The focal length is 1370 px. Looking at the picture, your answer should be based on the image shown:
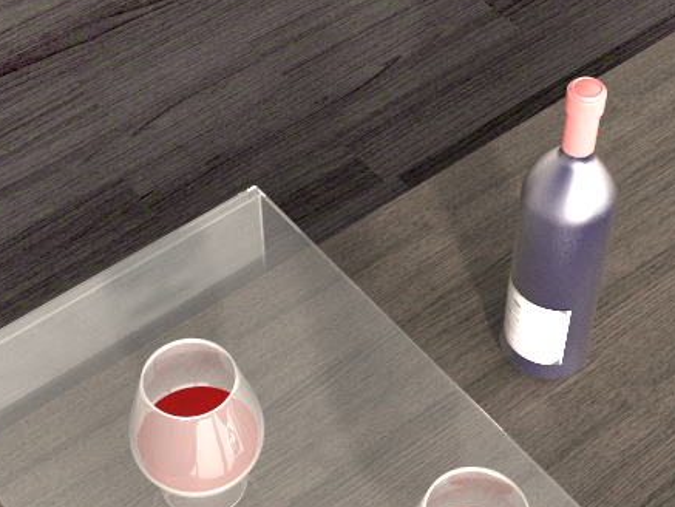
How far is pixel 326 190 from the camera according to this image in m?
1.93

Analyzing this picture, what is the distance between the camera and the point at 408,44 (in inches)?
83.6

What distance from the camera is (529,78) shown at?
2.07m

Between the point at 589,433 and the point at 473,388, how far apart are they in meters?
0.12

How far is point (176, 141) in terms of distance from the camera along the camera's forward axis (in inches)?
78.4

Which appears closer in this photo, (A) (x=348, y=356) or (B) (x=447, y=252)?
(A) (x=348, y=356)

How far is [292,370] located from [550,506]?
265mm

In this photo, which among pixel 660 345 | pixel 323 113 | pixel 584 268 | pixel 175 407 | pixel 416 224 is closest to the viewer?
pixel 175 407

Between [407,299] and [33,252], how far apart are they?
2.02 feet

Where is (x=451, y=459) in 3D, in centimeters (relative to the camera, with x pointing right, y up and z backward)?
(10, -18, -125)

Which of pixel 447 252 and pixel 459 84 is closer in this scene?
pixel 447 252

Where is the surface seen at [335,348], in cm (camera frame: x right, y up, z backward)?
(0, -9, -132)

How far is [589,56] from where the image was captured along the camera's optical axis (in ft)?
6.89

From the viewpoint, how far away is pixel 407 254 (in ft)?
5.01

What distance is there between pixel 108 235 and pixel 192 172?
16 centimetres

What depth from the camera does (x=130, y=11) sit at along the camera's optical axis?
85.8 inches

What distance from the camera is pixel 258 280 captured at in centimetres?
138

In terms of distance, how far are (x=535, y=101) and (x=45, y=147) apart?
73cm

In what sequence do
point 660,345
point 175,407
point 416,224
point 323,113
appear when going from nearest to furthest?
1. point 175,407
2. point 660,345
3. point 416,224
4. point 323,113

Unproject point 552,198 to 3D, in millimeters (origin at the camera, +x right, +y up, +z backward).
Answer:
(190, 49, -1228)

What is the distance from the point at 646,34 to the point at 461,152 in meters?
0.39

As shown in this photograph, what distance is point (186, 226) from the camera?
1.42 meters

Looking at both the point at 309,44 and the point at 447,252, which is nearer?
the point at 447,252
